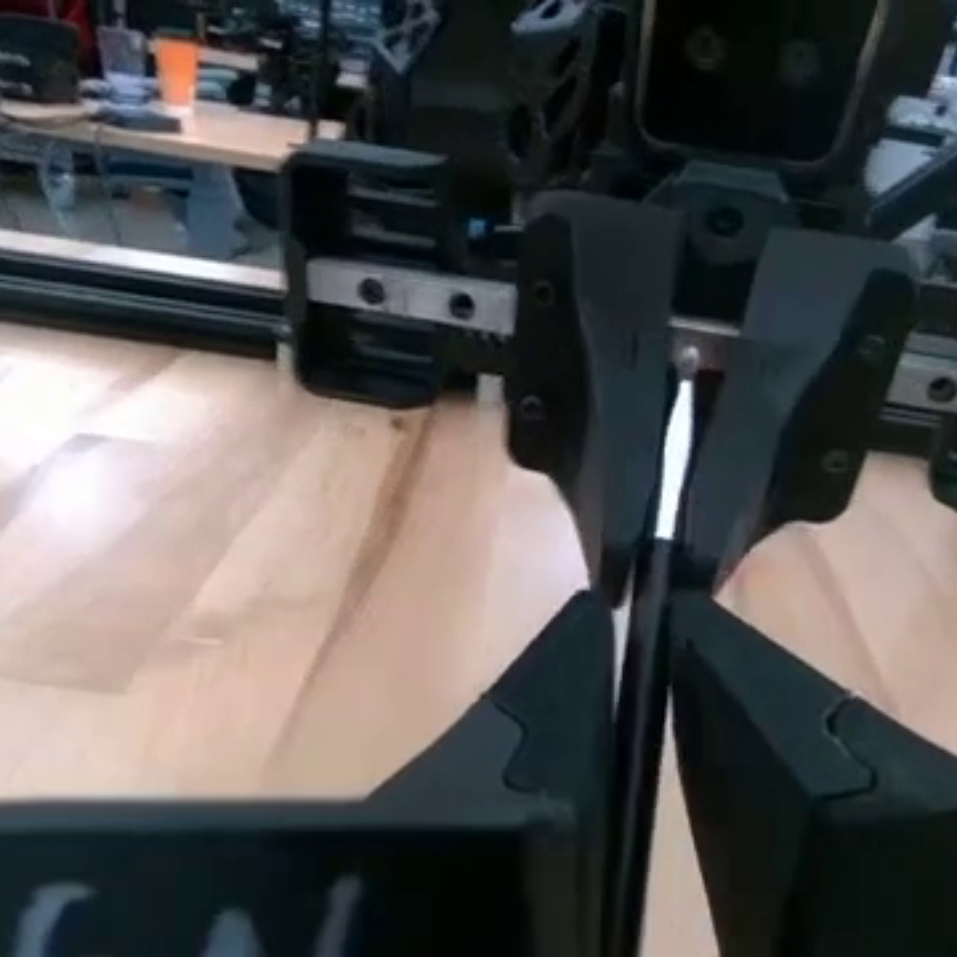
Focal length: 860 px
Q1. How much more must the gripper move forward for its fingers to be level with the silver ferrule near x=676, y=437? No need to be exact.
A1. Around 4 cm to go.

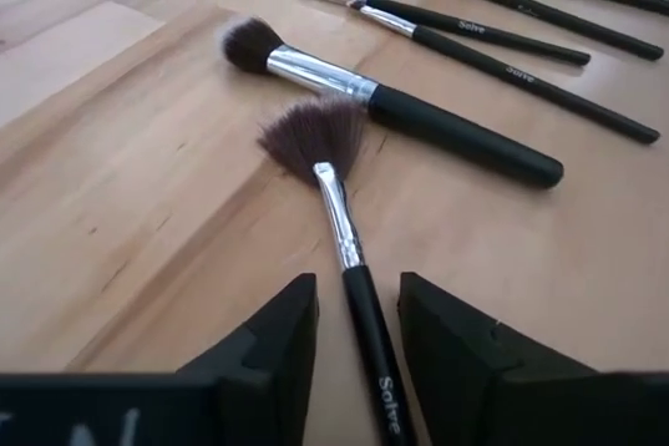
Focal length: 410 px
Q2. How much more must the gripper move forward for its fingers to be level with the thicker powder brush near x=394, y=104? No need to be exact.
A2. Around 4 cm to go.

